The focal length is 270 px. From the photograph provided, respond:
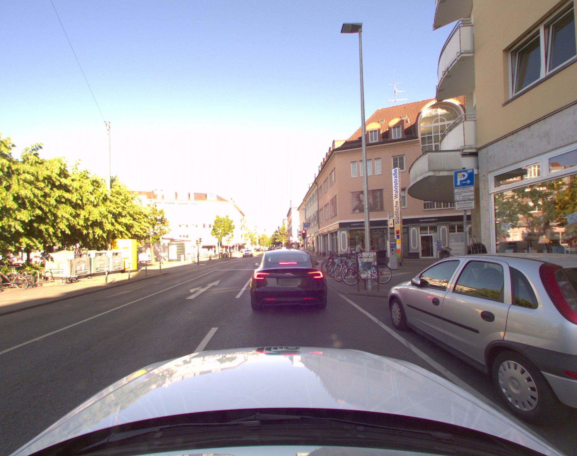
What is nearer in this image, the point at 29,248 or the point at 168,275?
the point at 29,248

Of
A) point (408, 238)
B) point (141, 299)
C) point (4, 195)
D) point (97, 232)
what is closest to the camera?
point (141, 299)

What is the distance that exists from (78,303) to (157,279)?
679 cm

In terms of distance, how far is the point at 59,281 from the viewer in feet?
44.6

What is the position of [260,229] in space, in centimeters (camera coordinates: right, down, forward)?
(-697, 40, 6441)

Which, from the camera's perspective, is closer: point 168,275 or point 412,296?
point 412,296

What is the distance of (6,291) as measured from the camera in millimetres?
10512

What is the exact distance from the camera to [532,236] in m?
7.73

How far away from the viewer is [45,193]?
520 inches

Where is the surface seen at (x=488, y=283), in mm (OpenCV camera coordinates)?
(2180, 606, 3013)

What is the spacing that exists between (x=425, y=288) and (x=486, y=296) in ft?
3.45

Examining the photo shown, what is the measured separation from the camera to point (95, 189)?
1750 cm

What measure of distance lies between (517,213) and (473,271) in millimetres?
7491

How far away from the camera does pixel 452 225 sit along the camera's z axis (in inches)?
1139

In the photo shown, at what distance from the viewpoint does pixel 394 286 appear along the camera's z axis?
5.05 meters

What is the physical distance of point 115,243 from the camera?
743 inches

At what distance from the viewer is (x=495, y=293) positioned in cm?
279

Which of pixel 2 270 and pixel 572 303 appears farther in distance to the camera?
pixel 2 270

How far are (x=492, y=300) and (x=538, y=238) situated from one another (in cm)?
701

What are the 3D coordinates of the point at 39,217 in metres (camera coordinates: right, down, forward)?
(-13.14, -0.54, 13.38)

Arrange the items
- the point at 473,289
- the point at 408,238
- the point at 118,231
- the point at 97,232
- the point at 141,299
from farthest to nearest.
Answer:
the point at 408,238
the point at 118,231
the point at 97,232
the point at 141,299
the point at 473,289

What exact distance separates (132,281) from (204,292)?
7.35 metres

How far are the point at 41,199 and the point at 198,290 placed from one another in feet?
34.9
